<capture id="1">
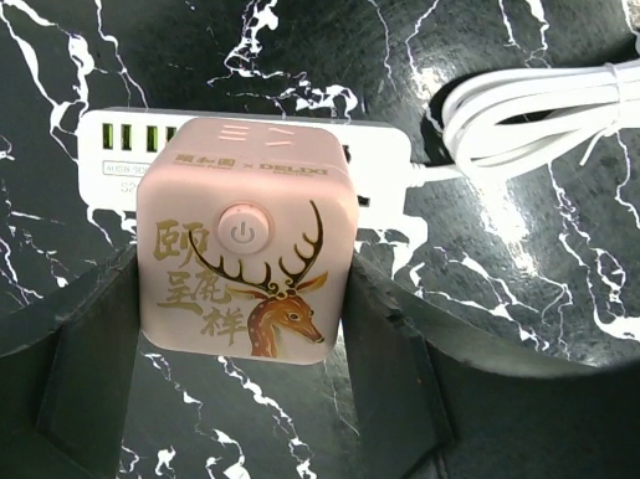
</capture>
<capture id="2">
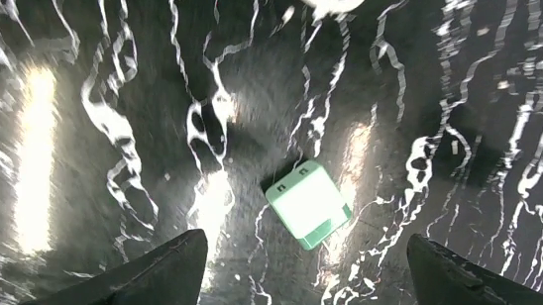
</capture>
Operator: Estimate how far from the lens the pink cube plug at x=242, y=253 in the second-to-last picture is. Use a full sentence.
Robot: Looking through the camera, the pink cube plug at x=242, y=253 in the second-to-last picture is about 4.8 in away.
